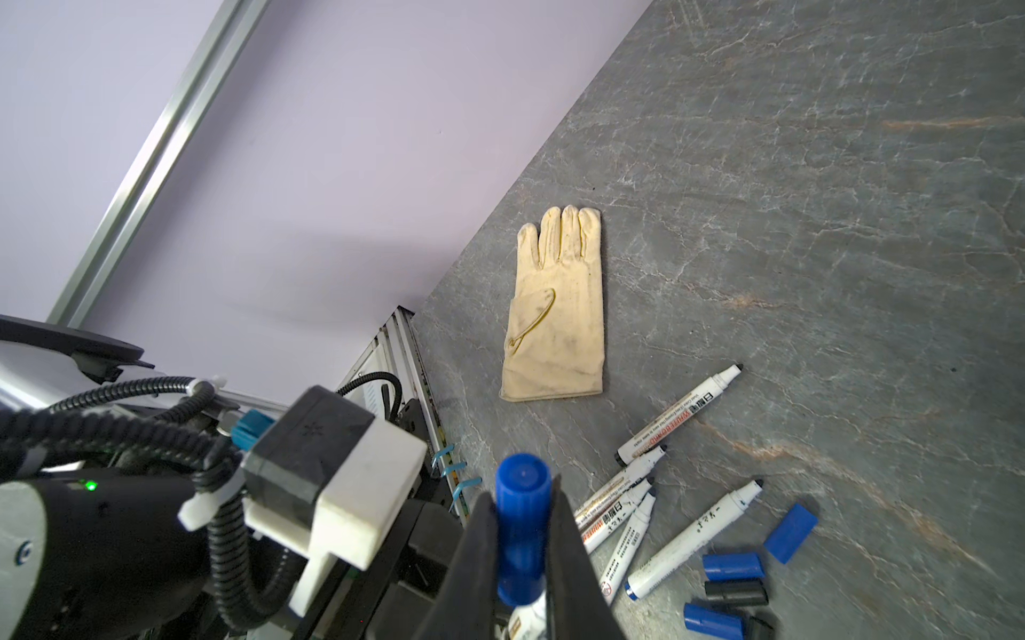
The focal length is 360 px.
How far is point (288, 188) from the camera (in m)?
0.525
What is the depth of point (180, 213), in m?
0.490
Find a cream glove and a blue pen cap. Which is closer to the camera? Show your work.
Cream glove: pixel (557, 323), depth ≈ 41.9 cm
Blue pen cap: pixel (731, 565), depth ≈ 23.4 cm
Depths: 23.4 < 41.9
Closer to the camera: blue pen cap
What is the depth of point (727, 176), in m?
0.357
